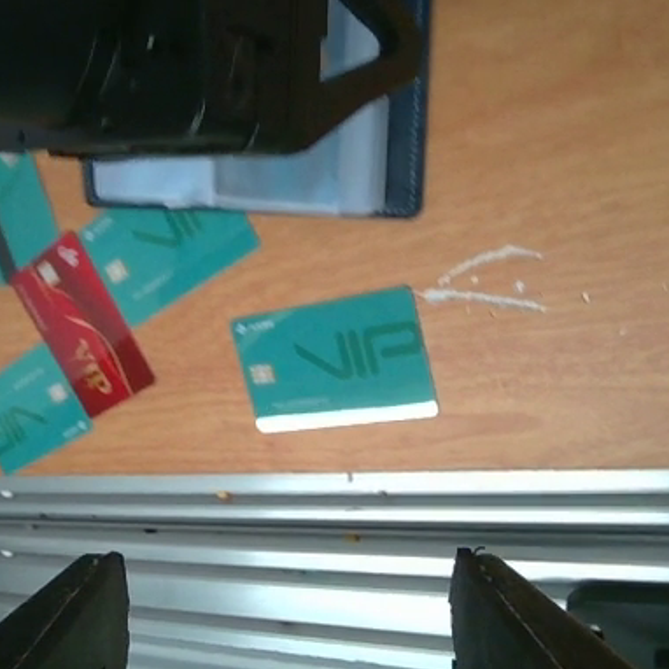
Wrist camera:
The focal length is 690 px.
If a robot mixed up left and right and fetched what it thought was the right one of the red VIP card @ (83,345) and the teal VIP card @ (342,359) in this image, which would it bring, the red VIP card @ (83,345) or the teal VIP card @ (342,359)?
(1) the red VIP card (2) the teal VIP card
(1)
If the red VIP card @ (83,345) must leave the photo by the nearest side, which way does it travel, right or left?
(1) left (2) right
(1)
